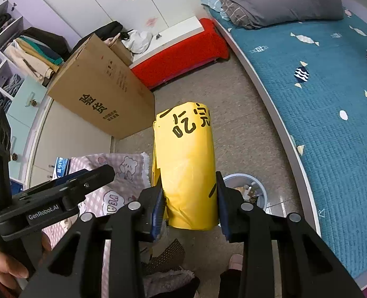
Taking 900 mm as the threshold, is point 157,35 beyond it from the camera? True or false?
true

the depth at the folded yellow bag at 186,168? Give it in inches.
3.9 in

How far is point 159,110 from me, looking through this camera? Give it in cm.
137.4 cm

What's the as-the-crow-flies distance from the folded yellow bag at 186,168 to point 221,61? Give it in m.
1.431 m

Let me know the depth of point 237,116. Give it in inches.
40.5 in

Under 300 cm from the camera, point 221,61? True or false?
true

